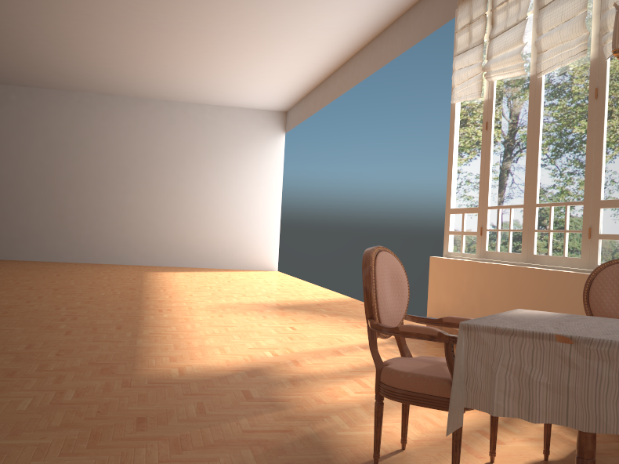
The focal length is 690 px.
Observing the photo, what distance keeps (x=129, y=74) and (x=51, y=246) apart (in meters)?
4.72

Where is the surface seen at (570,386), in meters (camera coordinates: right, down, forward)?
(0.86, 0.51, 2.30)

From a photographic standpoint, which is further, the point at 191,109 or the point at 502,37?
the point at 191,109

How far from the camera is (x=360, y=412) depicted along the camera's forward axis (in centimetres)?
384

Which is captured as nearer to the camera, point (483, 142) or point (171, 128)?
point (483, 142)

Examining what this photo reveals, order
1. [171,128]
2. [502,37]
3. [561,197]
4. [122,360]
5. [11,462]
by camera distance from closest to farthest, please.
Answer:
[11,462] < [122,360] < [561,197] < [502,37] < [171,128]

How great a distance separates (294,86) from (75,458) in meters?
12.2

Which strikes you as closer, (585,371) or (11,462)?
(585,371)

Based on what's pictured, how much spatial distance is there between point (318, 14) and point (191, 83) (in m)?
5.71

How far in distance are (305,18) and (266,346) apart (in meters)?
5.54

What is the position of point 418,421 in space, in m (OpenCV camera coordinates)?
(0.58, 1.01, 3.72)

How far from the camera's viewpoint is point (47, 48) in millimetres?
12304

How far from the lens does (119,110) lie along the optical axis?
16.5m

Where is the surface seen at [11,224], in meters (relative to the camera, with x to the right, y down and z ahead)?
(-6.84, -0.17, 16.01)

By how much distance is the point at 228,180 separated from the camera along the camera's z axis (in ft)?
56.1

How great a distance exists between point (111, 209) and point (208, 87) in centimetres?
393

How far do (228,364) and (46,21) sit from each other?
7.80m

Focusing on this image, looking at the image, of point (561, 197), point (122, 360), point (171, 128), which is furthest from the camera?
point (171, 128)

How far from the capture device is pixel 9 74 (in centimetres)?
1479

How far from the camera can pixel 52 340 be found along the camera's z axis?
5625mm

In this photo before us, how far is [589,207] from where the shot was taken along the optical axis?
4943 millimetres

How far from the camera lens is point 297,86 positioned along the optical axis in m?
14.3

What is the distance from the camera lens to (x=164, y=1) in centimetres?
939
